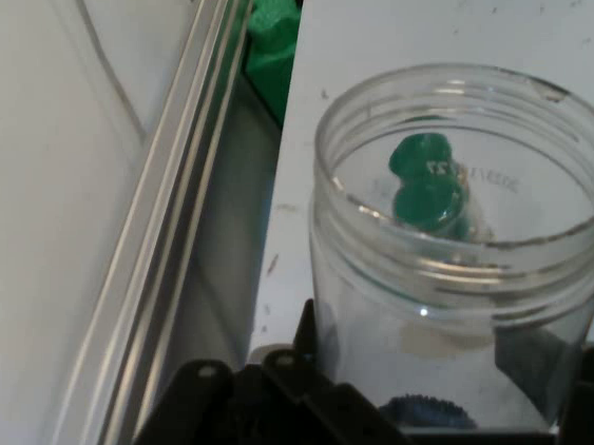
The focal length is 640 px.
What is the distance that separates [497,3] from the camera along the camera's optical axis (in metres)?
0.547

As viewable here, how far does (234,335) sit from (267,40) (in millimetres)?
383

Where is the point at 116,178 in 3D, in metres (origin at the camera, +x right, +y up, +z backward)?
(-0.188, 0.046, -0.667)

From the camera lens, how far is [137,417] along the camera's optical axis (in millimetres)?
511

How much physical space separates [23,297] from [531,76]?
437 mm

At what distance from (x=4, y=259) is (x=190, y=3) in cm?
48.5

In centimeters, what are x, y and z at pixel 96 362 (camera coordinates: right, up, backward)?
(-16.2, -11.3, -52.1)

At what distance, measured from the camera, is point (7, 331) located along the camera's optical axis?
1.673 ft

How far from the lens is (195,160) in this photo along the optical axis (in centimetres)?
66.1

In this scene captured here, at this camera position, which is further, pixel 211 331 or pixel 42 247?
pixel 211 331

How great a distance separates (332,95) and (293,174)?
0.301ft

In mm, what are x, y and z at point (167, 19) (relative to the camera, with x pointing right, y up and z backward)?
(-165, 259, -815)

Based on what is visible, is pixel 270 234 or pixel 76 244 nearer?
pixel 270 234

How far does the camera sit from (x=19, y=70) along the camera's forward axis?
22.97 inches

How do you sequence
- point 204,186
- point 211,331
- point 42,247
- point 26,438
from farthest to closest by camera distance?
point 211,331
point 204,186
point 42,247
point 26,438

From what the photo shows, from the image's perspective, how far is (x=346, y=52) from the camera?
60.4cm

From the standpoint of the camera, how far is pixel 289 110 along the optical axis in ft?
1.931

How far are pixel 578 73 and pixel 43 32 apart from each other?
0.479 m

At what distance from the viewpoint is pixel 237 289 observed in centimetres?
85.0

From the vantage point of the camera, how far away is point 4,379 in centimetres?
49.8

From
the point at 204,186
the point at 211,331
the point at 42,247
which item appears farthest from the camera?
the point at 211,331

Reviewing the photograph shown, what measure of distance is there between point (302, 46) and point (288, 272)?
276mm

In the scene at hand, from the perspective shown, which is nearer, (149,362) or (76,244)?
(149,362)
